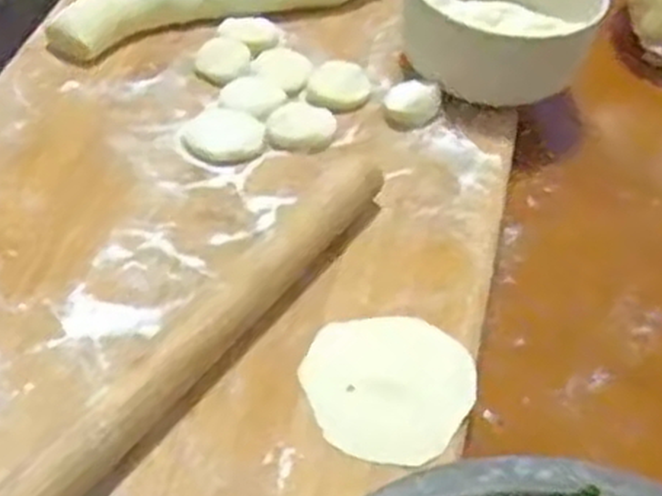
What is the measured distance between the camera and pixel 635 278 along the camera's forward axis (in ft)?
1.58

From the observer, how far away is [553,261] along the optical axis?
482mm

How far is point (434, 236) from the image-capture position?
455mm

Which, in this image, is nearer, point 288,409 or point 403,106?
point 288,409

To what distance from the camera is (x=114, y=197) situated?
0.46m

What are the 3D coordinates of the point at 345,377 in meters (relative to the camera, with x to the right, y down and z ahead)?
(0.006, 0.056, 0.393)

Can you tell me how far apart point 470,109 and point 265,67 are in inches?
4.67

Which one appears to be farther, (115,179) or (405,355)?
(115,179)

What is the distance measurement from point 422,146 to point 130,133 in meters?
0.16

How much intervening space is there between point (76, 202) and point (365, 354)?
16.8 centimetres

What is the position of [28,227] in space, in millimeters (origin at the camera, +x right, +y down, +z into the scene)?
(-149, -10, 443)

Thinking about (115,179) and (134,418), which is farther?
(115,179)

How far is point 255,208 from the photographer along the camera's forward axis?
459 millimetres

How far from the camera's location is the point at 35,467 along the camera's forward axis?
330mm

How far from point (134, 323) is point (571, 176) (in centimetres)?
26.1

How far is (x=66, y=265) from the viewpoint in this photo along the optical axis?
1.399 ft

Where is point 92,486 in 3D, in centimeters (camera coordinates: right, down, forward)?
(-9.0, 9.0, 33.7)

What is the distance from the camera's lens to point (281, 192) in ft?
1.55

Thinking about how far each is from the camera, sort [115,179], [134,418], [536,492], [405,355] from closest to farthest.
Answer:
[536,492], [134,418], [405,355], [115,179]

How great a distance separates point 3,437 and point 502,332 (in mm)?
229

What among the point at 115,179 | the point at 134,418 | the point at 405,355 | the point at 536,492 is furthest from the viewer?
the point at 115,179

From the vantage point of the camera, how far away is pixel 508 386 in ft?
1.37

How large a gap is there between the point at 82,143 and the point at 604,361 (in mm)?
287
